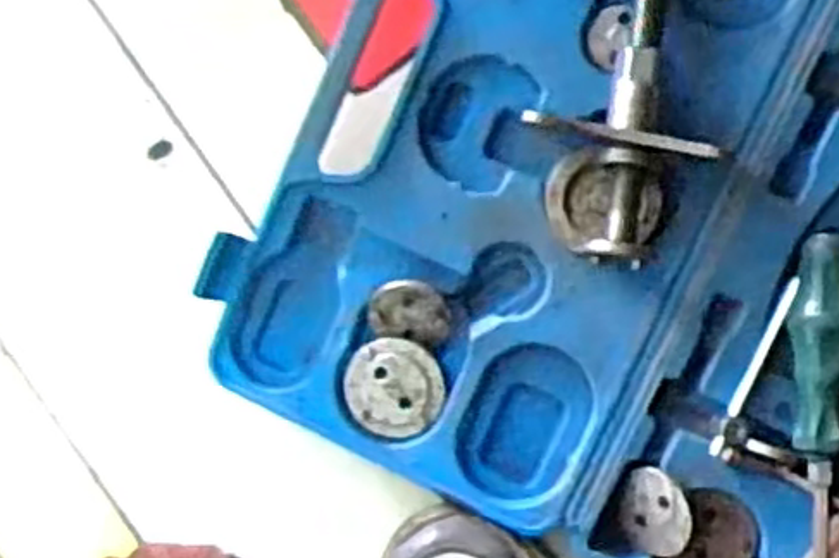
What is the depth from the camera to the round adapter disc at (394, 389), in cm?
55.3
